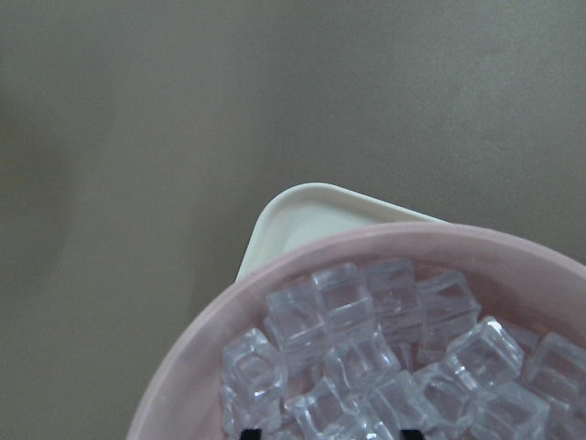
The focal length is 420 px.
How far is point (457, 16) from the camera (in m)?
0.252
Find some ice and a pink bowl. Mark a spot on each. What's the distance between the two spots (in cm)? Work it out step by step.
Ice: pixel (511, 412), depth ≈ 16.7 cm
Pink bowl: pixel (524, 283), depth ≈ 16.1 cm
Gap in the image plane ≈ 5.2 cm
Depth gap = 16.7 - 16.1 = 0.6 cm
Distance = √(gap in the image plane² + depth gap²) = √(5.2² + 0.6²) = 5.2 cm
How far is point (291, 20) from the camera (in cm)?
26.1
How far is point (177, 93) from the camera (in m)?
0.263
